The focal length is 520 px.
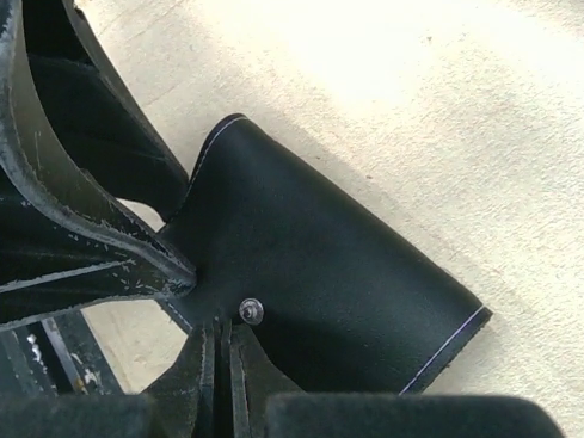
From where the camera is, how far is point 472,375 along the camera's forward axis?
0.538ft

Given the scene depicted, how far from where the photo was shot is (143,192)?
0.615 feet

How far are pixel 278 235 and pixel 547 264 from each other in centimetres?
7.8

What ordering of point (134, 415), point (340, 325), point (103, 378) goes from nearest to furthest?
point (134, 415), point (340, 325), point (103, 378)

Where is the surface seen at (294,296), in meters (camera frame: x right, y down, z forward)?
(0.000, 0.024, 0.161)

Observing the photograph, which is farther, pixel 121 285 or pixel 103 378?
pixel 103 378

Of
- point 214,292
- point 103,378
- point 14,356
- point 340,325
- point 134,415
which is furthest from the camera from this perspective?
point 14,356

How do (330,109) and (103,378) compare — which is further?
(103,378)

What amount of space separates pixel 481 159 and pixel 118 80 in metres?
0.115

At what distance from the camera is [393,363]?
0.146m

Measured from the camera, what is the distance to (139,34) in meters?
0.226

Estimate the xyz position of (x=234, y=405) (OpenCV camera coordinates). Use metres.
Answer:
(-0.009, 0.029, 0.081)

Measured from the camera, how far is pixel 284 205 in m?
0.166

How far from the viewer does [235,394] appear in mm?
86

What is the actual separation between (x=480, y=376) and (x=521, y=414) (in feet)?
0.457

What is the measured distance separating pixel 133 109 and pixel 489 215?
0.376 ft

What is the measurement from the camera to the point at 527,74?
0.529 ft

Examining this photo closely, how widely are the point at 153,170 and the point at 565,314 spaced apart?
13.6 centimetres

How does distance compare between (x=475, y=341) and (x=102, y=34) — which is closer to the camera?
(x=475, y=341)

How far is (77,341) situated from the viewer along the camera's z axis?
0.235 meters

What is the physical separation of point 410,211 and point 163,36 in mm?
130

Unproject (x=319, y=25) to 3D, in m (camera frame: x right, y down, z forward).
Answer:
(0.009, -0.070, 0.189)

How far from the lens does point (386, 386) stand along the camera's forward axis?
145 millimetres
